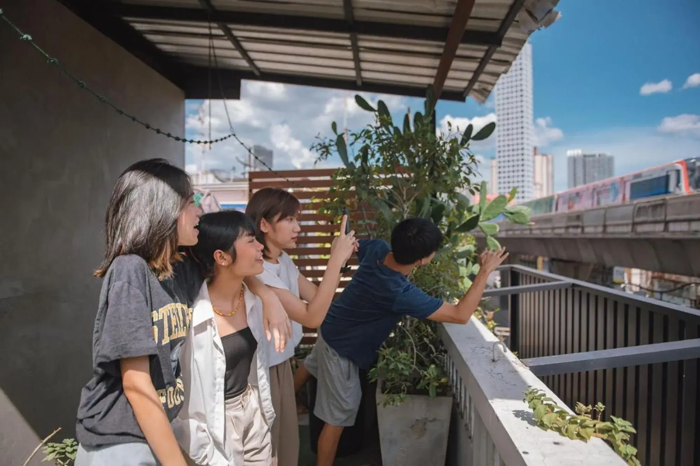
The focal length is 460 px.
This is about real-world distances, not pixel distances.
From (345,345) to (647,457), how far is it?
1706mm

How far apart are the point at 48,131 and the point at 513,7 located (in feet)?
10.3

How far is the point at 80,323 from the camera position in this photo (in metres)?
3.23

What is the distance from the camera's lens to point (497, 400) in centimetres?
150

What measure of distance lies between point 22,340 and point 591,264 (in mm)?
16964

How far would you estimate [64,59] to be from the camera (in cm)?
316

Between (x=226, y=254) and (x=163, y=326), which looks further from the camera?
(x=226, y=254)

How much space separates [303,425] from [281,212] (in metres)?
2.09

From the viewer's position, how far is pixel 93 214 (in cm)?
346

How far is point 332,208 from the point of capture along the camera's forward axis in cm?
370

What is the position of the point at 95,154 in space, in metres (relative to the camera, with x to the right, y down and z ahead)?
(-1.98, -0.61, 3.54)

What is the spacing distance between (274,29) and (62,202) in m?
2.05

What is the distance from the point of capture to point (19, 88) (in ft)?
8.83

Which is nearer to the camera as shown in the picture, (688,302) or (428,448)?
(428,448)

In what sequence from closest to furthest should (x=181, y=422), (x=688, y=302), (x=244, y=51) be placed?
(x=181, y=422) < (x=244, y=51) < (x=688, y=302)

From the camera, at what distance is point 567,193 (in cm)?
1839

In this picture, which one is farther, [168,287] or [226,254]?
[226,254]

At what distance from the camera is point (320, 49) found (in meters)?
4.07

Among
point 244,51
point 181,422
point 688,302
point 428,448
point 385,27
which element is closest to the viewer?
point 181,422

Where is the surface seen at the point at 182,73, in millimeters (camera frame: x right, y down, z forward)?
(-1900, -1814, 5180)

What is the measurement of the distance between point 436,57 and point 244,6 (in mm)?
1638

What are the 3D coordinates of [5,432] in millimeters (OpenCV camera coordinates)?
(-1827, 1054, 2414)

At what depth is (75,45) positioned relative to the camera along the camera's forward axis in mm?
3295
